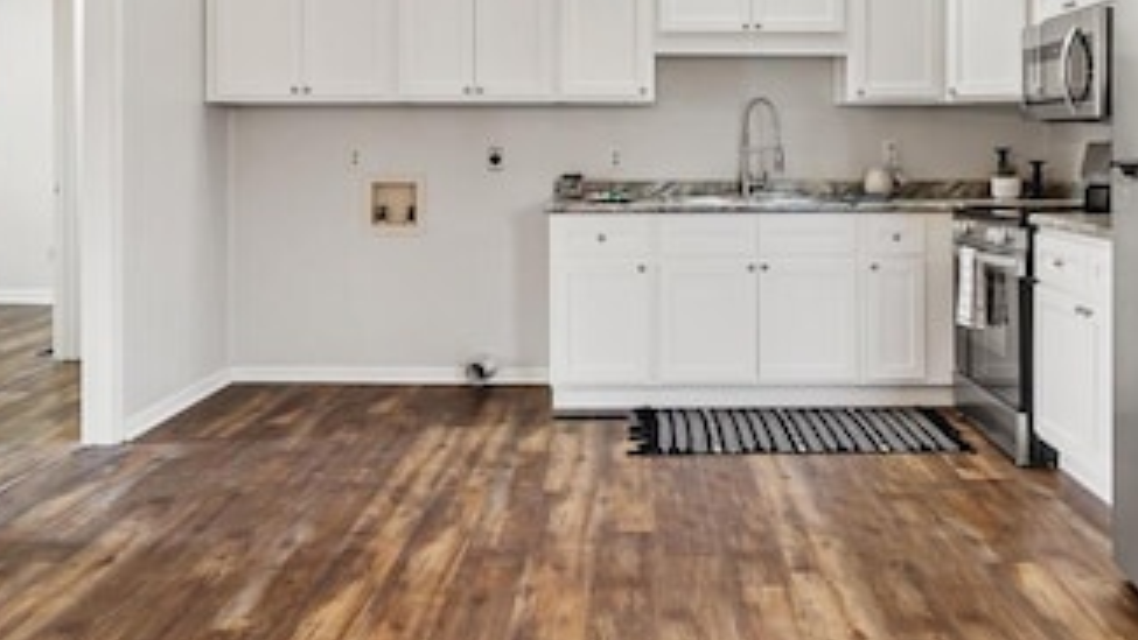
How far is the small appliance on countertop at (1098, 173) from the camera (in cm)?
466.2
